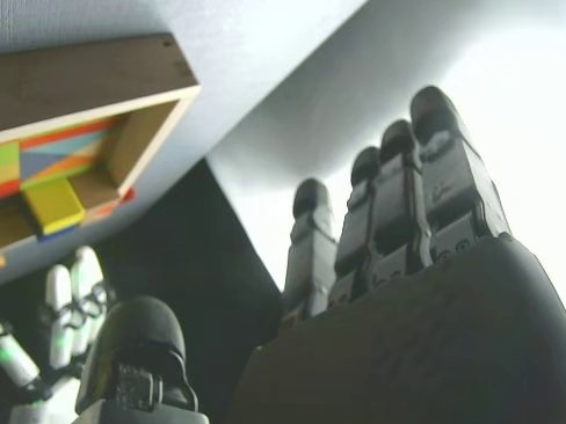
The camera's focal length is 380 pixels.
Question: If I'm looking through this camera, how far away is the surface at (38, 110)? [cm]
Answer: 15.6 centimeters.

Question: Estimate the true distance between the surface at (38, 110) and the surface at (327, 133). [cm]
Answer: 40.0 centimeters.

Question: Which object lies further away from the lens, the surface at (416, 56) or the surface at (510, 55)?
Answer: The surface at (416, 56).

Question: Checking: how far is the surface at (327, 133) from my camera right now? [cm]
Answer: 52.0 centimeters.

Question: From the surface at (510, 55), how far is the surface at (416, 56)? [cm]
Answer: 9.4 centimeters.

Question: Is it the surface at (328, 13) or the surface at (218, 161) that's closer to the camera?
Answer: The surface at (328, 13).

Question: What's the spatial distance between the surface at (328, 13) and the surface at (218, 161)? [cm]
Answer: 41.4 centimeters.

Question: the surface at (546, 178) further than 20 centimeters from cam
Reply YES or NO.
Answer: YES.

